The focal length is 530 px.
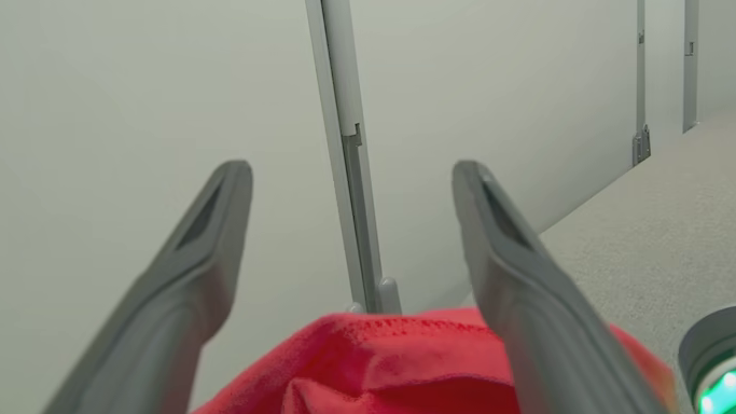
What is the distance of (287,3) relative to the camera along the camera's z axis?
62.7 centimetres

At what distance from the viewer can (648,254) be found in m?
0.588

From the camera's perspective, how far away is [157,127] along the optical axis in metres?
0.551

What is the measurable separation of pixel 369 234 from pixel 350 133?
6.31 inches

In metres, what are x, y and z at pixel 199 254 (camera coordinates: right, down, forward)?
(-0.026, 0.007, 0.083)

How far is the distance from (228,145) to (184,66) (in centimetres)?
10.3

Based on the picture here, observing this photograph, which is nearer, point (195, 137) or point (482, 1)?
point (195, 137)

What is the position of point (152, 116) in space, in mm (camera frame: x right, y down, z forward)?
(-225, -94, 543)

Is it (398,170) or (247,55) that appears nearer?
(247,55)

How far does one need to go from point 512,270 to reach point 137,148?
0.535 meters

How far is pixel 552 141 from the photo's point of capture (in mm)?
1150

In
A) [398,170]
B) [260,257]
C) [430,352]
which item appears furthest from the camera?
[398,170]

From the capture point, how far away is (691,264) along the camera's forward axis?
55.3cm

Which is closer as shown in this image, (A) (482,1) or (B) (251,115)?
(B) (251,115)

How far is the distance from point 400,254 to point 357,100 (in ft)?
0.893

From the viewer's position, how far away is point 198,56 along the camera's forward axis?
0.564 m

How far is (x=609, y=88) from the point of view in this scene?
4.292ft

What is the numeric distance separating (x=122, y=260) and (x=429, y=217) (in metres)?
0.502

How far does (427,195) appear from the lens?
89.3 centimetres

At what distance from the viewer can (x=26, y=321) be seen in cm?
50.2

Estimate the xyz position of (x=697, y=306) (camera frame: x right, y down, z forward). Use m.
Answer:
(0.301, 0.091, 0.493)

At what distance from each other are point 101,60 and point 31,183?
0.431 ft

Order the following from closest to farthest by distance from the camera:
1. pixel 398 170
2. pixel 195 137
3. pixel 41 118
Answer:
pixel 41 118
pixel 195 137
pixel 398 170
